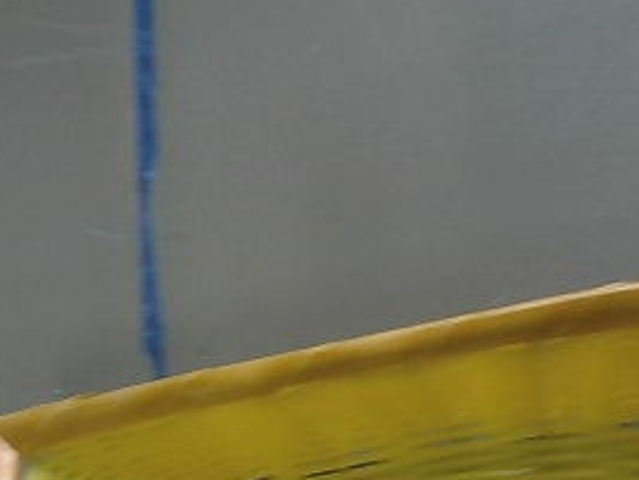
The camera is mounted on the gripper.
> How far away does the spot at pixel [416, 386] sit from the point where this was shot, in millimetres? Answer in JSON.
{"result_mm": 347}
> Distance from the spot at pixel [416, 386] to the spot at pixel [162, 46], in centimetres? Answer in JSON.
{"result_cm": 21.4}
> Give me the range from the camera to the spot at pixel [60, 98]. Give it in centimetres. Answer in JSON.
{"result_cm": 50.0}
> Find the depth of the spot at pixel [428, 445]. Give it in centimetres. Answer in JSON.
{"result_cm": 38.0}
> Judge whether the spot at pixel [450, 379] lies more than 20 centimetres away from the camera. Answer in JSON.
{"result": true}
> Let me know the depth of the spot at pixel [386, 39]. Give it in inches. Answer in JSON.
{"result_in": 17.5}
